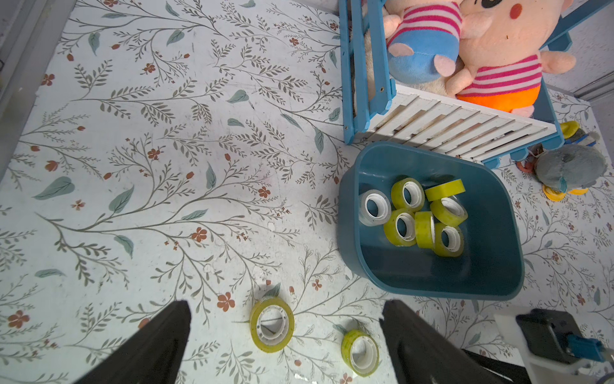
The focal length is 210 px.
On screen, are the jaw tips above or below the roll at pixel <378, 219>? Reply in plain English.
In the camera image, the jaw tips are below the roll at pixel <378, 219>.

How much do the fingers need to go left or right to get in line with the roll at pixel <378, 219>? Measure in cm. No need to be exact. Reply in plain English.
Lining my fingers up with the roll at pixel <378, 219> takes a sideways move of 12 cm to the right.

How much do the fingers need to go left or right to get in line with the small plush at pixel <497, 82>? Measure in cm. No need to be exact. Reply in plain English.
Lining my fingers up with the small plush at pixel <497, 82> takes a sideways move of 29 cm to the right.

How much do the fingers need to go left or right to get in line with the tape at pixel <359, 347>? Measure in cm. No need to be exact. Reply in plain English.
Lining my fingers up with the tape at pixel <359, 347> takes a sideways move of 8 cm to the right.

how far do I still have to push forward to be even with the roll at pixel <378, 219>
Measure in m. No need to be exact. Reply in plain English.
The fingertips would draw even with the roll at pixel <378, 219> after a forward move of 0.18 m.

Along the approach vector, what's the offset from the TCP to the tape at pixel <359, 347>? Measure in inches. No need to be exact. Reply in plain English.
Only counting the approach direction, the tape at pixel <359, 347> is forward of the fingertip plane by 4 in.

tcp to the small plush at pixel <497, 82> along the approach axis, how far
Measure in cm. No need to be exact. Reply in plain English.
The fingertips would draw even with the small plush at pixel <497, 82> after a forward move of 27 cm.

